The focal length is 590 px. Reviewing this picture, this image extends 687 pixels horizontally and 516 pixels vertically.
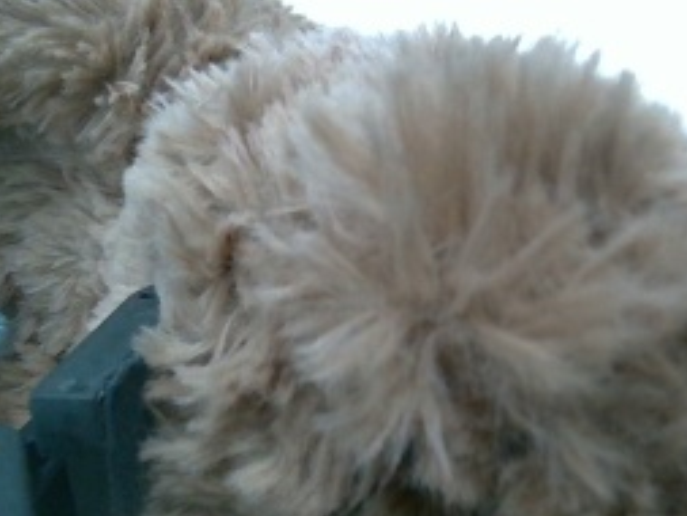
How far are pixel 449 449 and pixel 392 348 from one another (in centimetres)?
1.3

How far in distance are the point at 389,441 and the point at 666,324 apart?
34 millimetres

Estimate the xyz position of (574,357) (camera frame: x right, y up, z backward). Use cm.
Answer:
(2.6, -1.1, -6.4)

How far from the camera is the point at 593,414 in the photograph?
0.063 metres

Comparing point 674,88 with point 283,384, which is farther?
point 674,88

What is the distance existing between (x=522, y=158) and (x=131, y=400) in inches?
2.30

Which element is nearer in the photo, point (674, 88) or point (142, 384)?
point (142, 384)

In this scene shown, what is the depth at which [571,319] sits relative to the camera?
2.55 inches

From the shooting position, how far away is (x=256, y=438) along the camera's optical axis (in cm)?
7.5

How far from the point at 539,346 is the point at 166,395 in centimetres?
4.9

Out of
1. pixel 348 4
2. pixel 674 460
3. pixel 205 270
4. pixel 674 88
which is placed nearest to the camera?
pixel 674 460

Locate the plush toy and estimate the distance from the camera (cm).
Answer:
(449, 321), 6.8 cm

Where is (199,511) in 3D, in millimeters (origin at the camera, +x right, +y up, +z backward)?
(-19, -34, -78)

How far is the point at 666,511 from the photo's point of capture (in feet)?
0.203

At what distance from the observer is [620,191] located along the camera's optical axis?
0.223ft

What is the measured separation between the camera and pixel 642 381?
6.3 centimetres

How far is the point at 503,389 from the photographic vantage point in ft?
0.214

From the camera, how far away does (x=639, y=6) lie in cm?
29.3
